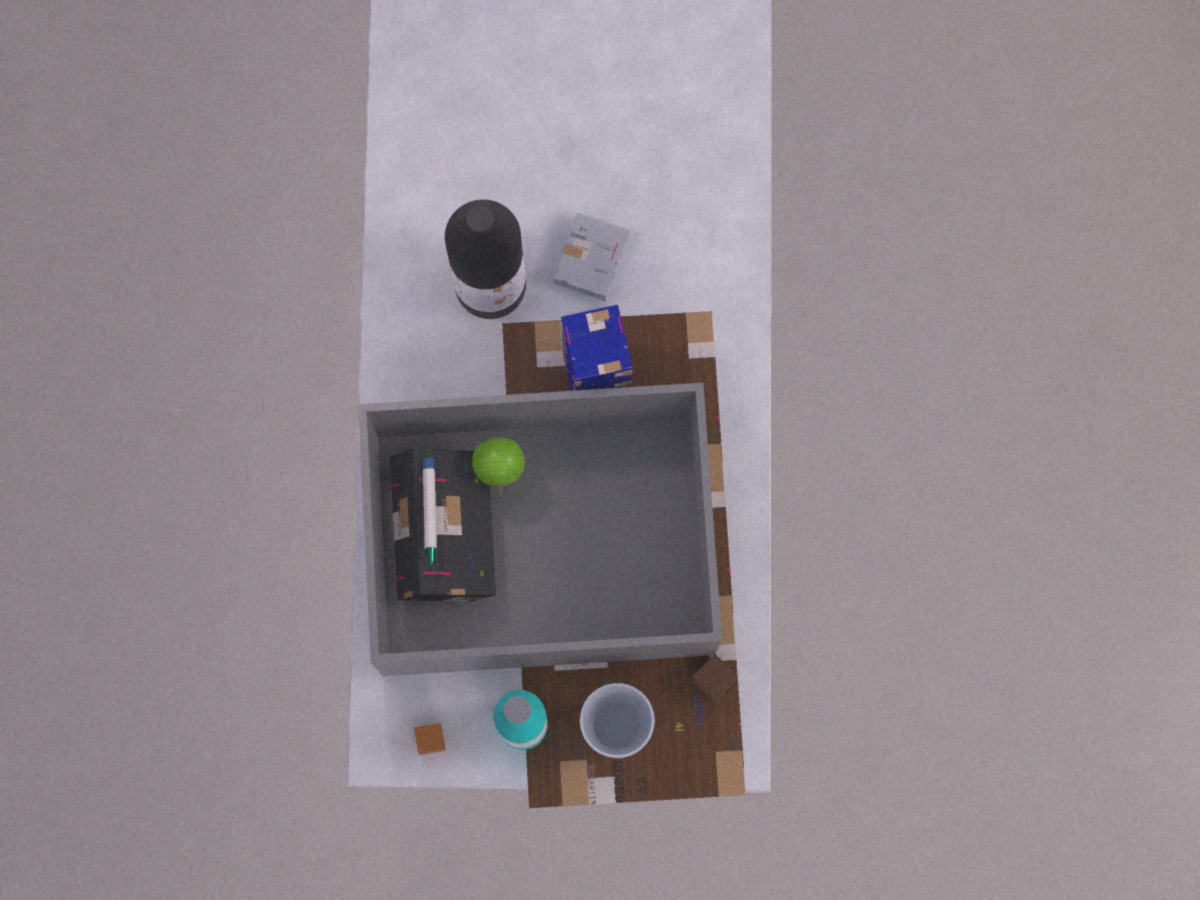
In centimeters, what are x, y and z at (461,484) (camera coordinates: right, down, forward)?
(-16.5, 4.1, 311.6)

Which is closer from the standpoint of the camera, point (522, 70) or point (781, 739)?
point (522, 70)

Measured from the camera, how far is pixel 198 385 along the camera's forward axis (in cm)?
405.6

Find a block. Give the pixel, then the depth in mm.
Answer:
(714,677), 3109 mm

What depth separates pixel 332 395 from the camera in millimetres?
4054

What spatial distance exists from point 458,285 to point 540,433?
0.215 meters

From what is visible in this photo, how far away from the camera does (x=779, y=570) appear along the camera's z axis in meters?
4.009

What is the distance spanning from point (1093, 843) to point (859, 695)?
41.2cm

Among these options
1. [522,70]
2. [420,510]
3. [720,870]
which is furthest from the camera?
[720,870]

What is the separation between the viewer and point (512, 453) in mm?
3090

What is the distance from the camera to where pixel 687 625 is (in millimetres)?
3155

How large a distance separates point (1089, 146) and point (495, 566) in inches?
57.17

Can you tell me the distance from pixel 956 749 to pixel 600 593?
1.004 meters

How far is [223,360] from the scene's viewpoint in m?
4.063

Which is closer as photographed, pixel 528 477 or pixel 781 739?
pixel 528 477

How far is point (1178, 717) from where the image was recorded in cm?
397.2

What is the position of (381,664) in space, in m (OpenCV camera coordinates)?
(-0.250, 0.246, 3.004)

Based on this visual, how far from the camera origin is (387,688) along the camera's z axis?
3145 mm
